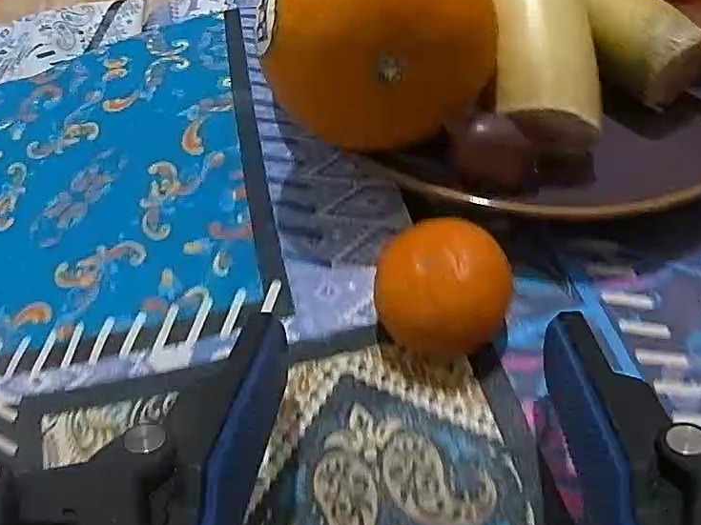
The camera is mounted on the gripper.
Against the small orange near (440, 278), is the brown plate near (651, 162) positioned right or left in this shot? Right.
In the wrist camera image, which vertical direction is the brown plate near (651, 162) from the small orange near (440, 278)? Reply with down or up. Up.
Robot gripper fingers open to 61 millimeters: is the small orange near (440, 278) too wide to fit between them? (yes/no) No.
